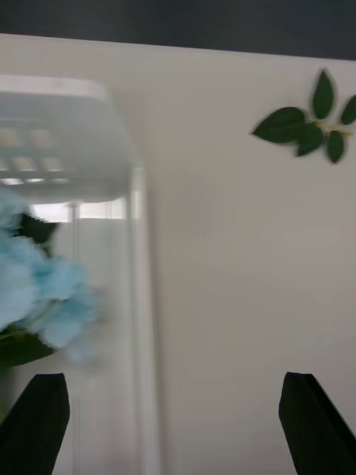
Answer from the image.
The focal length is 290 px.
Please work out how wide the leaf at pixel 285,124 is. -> Probably around 4.6 centimetres.
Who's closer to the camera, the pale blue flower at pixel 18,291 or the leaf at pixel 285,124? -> The pale blue flower sits closer.
